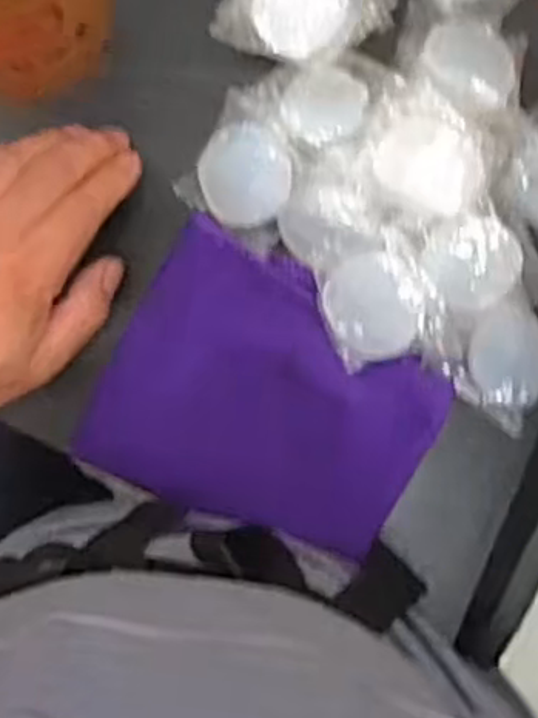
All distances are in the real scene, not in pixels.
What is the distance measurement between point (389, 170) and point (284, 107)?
0.070 m

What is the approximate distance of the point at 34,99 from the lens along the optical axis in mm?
515

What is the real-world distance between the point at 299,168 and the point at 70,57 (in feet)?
0.428

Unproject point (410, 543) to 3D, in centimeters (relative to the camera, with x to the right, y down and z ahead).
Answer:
(7.2, 9.3, 52.4)

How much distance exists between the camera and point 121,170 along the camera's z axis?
1.646ft

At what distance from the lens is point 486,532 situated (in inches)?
20.82

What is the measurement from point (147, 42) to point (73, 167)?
21.8 cm

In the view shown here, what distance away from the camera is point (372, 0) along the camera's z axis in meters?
0.512

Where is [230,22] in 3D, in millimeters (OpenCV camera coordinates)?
(-20, -177, 496)

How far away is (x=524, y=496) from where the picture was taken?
1.756 feet

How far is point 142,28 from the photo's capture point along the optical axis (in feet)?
2.163

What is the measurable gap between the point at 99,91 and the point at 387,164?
0.938 ft

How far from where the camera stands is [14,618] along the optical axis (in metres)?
0.357

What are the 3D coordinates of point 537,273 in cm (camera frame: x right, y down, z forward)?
(13.8, -4.5, 51.0)

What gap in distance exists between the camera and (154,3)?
653mm

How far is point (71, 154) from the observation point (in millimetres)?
490
